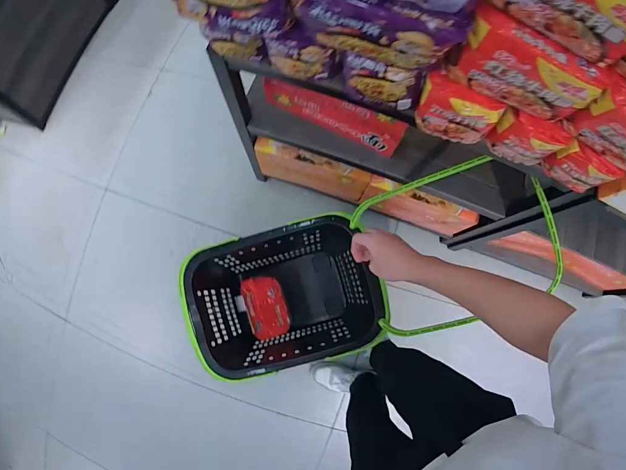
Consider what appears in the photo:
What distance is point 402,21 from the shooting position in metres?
0.352

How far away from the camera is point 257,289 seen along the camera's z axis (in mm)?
1216

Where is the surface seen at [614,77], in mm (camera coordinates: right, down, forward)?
(389, -201, 333)

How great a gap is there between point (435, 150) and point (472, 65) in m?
0.545

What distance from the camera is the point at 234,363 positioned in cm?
102.9

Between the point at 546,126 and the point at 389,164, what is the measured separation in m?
0.494

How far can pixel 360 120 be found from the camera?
0.829m

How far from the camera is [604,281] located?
4.275 ft

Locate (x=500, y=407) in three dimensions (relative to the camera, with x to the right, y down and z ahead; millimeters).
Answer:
(313, 291, 524)

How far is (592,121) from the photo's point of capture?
412 mm

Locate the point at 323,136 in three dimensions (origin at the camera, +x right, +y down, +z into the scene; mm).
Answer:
(26, -253, 940)

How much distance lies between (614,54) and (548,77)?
10.1 cm

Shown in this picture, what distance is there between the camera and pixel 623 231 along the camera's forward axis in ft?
2.742

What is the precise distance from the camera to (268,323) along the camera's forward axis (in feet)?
3.972

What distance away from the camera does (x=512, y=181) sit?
0.937m

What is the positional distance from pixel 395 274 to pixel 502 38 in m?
0.359
